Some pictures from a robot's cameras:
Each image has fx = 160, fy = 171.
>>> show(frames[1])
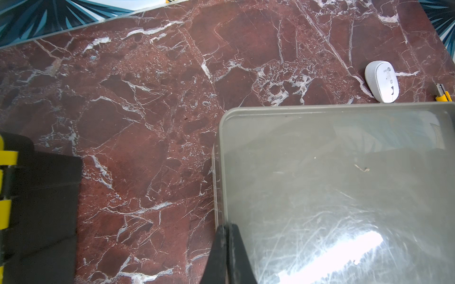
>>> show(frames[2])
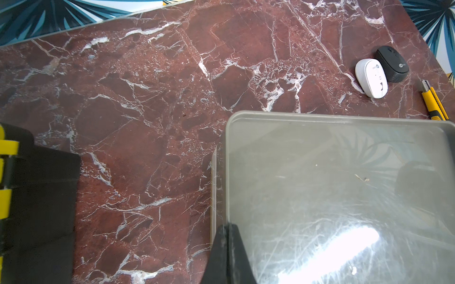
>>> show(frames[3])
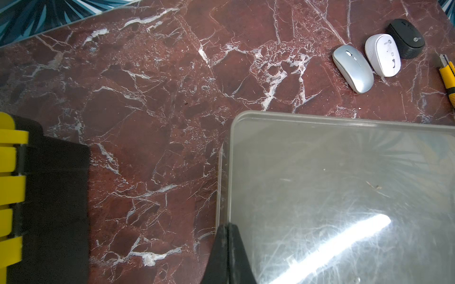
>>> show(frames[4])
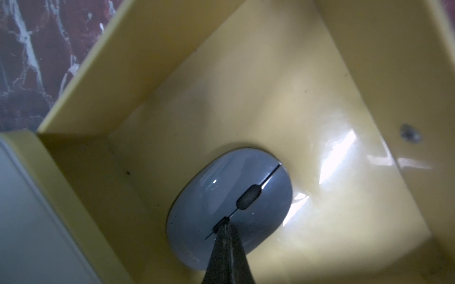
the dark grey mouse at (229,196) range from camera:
0.11 m.
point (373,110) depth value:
0.09 m.
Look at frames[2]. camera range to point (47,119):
0.28 m.
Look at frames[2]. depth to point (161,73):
0.33 m.
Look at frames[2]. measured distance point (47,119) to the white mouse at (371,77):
0.68 m.
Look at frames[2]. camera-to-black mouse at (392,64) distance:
0.40 m.
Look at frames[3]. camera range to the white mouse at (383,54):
0.36 m.
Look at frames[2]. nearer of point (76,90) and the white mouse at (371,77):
Point (76,90).
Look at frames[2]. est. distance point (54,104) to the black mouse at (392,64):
0.75 m.
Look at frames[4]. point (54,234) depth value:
0.08 m.
